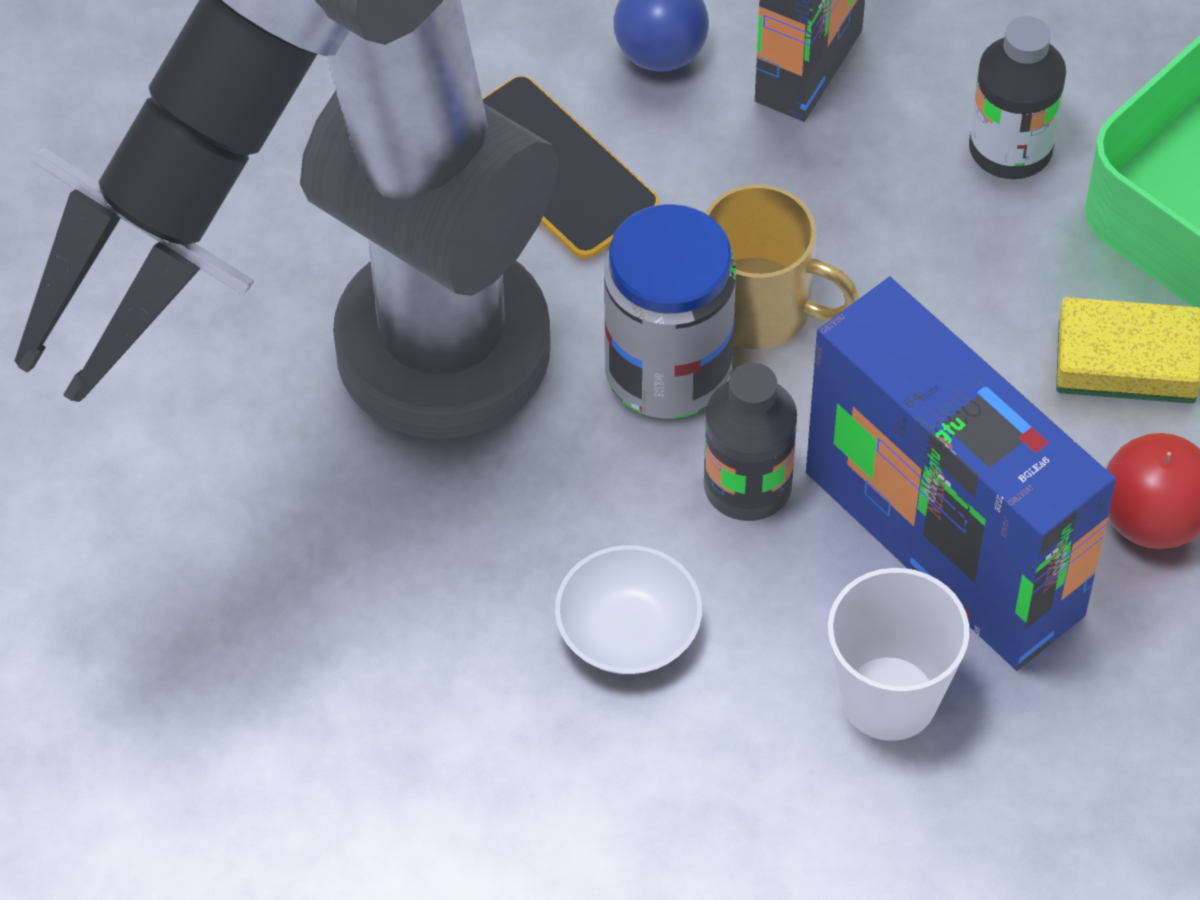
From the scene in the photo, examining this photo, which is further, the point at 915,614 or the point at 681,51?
the point at 681,51

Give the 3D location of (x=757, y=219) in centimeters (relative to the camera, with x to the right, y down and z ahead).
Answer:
(10.5, -15.3, 233.7)

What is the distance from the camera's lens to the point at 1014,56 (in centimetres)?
232.6

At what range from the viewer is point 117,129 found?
8.008 feet

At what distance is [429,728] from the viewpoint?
2.19 m

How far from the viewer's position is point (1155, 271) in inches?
92.89

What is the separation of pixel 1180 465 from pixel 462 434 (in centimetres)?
46.4

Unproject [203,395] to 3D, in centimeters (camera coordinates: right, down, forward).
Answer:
(-26.2, -3.6, 232.2)

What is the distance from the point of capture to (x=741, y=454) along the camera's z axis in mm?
2201

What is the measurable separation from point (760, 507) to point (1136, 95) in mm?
390

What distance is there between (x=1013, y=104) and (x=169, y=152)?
2.345 ft

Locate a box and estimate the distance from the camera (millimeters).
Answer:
(956, 471), 2107 millimeters

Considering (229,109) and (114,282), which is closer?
(229,109)

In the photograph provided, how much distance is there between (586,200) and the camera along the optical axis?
2.40 m

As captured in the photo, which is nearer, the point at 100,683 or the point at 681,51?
the point at 100,683

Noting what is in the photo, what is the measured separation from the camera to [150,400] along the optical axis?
2320mm

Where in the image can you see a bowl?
(628,609)

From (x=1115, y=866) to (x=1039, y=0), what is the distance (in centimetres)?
67.8

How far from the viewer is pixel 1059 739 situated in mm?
2181
